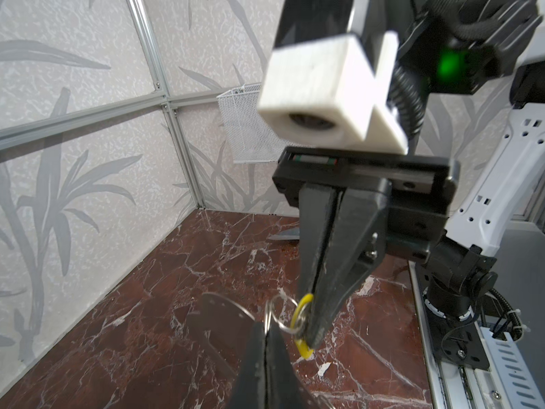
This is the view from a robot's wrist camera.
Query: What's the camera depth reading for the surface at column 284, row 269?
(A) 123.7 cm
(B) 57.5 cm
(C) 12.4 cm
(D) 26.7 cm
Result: B
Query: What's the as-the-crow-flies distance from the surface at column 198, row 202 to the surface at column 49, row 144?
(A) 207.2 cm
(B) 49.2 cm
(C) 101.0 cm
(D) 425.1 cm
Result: B
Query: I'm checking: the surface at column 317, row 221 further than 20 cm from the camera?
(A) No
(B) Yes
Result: A
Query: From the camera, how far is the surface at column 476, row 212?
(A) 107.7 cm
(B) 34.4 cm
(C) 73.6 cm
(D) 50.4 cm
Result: B
